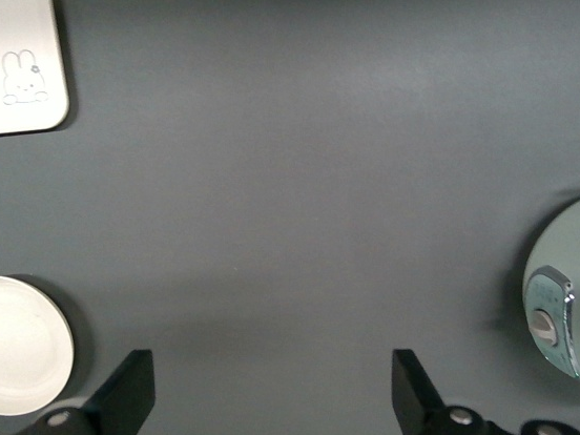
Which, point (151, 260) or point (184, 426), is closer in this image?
point (151, 260)

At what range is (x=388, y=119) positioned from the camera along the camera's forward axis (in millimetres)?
501

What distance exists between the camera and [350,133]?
506 mm

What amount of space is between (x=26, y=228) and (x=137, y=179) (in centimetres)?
17.0

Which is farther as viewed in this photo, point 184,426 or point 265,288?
point 184,426

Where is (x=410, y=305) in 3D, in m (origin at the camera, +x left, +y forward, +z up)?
(-0.159, 0.536, -0.116)

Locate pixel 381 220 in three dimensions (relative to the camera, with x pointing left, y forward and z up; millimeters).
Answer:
(-118, 520, -3)

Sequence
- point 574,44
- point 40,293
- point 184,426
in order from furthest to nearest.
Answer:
point 184,426, point 40,293, point 574,44

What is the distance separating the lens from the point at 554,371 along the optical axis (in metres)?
0.541

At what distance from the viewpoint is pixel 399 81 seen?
493mm

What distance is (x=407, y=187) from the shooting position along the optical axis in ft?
1.681

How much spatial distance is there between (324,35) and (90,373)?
1.816ft

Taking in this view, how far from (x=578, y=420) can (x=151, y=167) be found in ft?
2.197

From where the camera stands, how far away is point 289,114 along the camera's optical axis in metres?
0.505

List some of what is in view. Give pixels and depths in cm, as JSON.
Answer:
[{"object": "tray", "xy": [5, 52], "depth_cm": 50.6}, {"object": "plate", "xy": [8, 343], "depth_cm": 56.4}]

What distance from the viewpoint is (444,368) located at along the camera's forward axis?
54.7 cm

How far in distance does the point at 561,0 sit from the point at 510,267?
1.063 feet

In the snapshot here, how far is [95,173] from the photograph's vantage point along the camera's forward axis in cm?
52.8
